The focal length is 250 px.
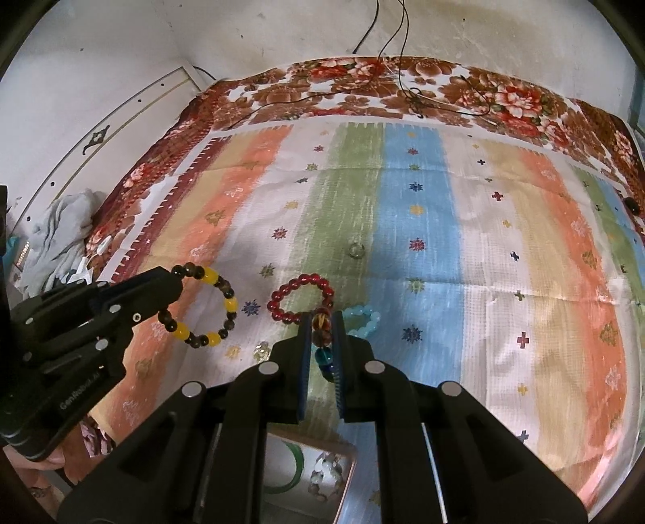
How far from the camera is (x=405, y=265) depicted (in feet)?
0.952

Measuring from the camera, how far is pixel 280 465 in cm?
18.1

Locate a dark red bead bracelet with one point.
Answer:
(300,296)

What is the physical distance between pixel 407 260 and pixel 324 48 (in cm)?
92.9

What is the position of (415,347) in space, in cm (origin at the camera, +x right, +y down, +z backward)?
(9.7, 9.1, -23.5)

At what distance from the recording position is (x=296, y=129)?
0.537 metres

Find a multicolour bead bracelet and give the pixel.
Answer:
(322, 322)

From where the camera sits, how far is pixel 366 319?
262 mm

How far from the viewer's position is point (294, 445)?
0.193 metres

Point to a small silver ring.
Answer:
(356, 250)

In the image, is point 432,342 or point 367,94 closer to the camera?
point 432,342

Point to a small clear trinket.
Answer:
[261, 350]

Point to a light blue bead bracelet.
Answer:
(365,318)

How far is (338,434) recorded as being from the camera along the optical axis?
0.650ft

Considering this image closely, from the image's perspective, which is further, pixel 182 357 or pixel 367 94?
pixel 367 94

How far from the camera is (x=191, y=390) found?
0.062m

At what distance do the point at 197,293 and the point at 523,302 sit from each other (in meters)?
0.432

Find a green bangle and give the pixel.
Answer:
(299,467)

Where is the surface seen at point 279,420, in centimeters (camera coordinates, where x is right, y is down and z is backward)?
(-1.4, 5.0, -6.5)

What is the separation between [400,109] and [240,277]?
0.561 metres

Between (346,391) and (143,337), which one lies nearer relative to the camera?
(346,391)

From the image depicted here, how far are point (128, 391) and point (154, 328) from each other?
109mm

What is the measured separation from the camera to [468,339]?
225 millimetres
